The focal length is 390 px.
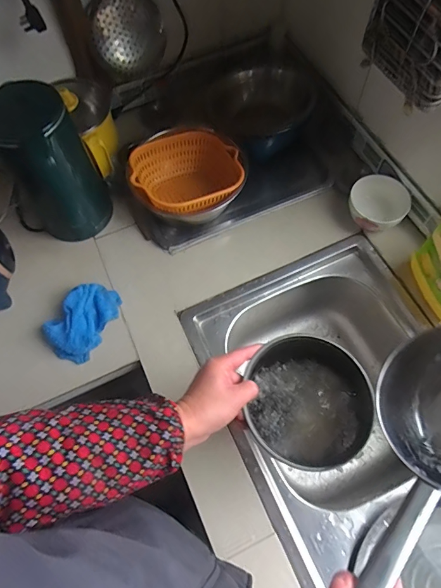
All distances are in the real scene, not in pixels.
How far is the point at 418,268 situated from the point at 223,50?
64.5 centimetres

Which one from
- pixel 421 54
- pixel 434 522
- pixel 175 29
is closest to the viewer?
pixel 421 54

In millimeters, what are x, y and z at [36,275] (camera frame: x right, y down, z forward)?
(-339, -34, 721)

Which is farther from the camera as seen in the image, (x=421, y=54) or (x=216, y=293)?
(x=216, y=293)

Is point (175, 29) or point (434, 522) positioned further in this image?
point (175, 29)

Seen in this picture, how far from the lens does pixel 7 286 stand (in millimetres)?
690

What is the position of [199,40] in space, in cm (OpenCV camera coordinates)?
(-4.4, -54.3, 83.6)

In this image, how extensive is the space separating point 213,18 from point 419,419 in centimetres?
84.1

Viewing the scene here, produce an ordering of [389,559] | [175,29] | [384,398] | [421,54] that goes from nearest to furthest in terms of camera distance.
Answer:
[389,559]
[384,398]
[421,54]
[175,29]

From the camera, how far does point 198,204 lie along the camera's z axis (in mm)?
693

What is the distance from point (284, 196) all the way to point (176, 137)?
250mm

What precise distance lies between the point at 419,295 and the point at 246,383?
41.3cm

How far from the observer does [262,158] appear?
2.646ft

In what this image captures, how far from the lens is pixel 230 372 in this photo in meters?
0.48

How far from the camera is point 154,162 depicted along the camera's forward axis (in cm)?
78.9

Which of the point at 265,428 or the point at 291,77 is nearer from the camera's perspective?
the point at 265,428

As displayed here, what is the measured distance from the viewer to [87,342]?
0.65 metres

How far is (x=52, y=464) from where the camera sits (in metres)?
0.34

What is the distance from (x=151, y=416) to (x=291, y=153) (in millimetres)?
630

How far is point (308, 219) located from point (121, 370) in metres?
0.46

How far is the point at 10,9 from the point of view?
63.9 centimetres

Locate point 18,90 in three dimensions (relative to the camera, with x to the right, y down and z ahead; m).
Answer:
(-0.303, -0.304, 0.585)

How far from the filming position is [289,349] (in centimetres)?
57.8
